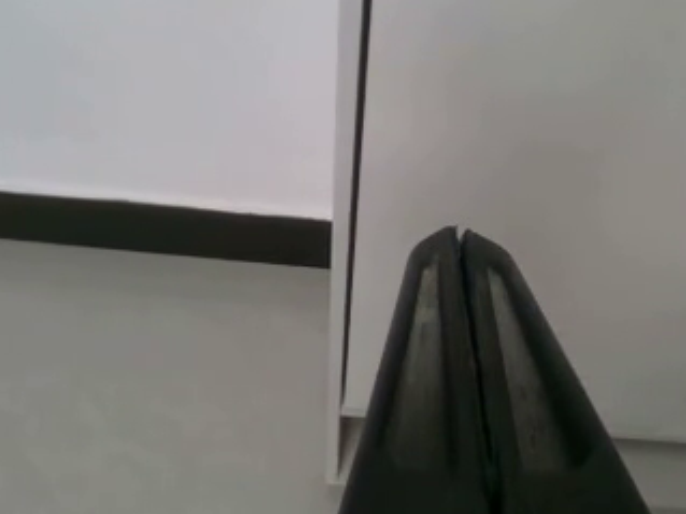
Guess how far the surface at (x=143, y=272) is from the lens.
About 69.0 centimetres
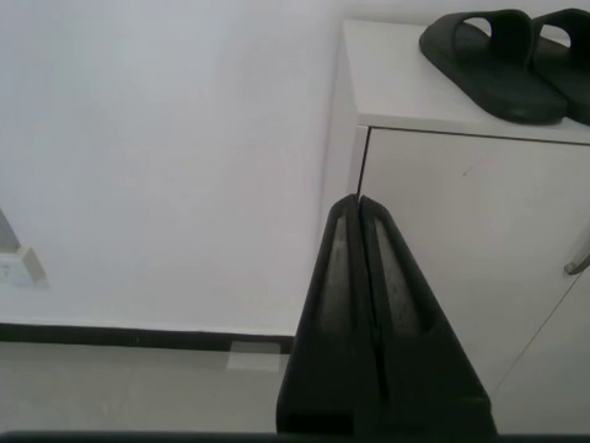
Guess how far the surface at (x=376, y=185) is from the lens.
About 29.0 centimetres
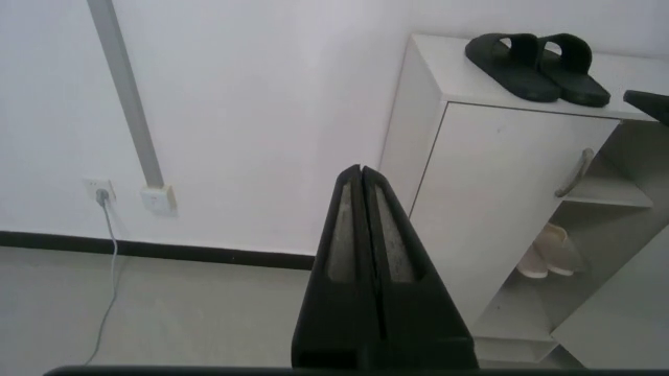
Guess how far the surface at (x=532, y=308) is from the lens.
About 84.8 centimetres
